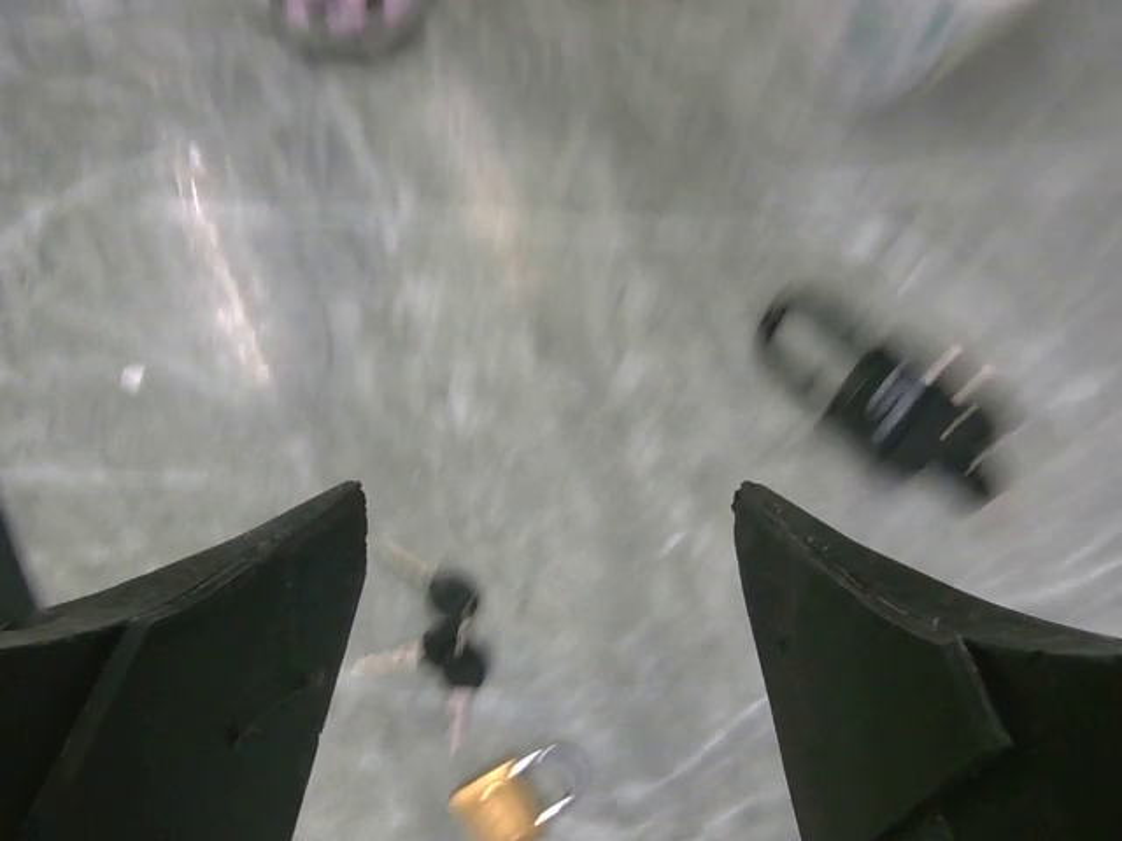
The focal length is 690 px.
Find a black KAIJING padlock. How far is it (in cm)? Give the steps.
Position in the image: (889, 402)
Endpoints: (757, 336), (993, 445)
Span in pixels = √((993 - 757)² + (445 - 336)²) = 260 px
Real span ≈ 12.7 cm
Distance = focal length × real span / span in pixels = 690 × 12.7 / 260 = 33.7 cm
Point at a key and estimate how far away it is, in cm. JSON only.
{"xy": [453, 594], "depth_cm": 32.4}
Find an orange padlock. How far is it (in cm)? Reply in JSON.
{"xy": [497, 805], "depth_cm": 31.5}
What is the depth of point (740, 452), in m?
0.343
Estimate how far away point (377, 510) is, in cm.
32.5
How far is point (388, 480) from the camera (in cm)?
32.6
